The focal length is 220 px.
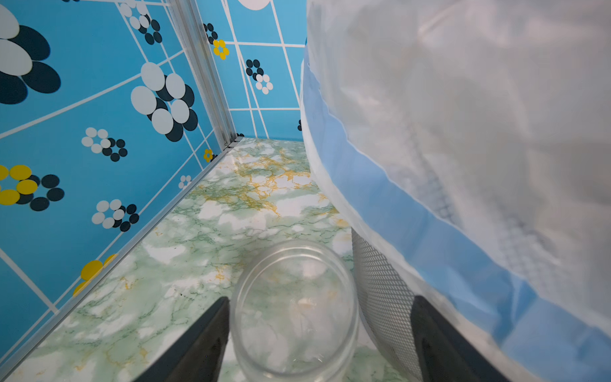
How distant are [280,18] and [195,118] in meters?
0.274

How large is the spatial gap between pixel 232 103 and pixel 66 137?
316mm

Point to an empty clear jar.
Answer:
(294, 315)

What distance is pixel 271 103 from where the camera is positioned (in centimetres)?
53.1

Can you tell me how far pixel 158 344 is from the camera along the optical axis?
25.6 cm

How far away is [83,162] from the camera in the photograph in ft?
1.114

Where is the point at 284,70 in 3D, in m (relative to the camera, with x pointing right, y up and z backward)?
(-0.045, 0.245, -0.476)

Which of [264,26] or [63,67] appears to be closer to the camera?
[63,67]

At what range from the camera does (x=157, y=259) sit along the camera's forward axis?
335 millimetres

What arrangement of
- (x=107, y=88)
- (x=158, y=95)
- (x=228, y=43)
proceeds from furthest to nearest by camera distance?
(x=228, y=43) > (x=158, y=95) > (x=107, y=88)

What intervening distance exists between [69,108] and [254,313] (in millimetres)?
355

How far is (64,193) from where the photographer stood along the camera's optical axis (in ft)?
1.070

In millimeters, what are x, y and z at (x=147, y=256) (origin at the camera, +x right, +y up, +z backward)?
(-230, -88, -342)

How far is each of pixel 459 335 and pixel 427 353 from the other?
0.054ft

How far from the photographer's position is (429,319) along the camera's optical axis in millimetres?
78

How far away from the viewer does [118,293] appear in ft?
0.999

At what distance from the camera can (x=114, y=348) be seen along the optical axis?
25.9 centimetres

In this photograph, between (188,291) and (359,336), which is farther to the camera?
(188,291)
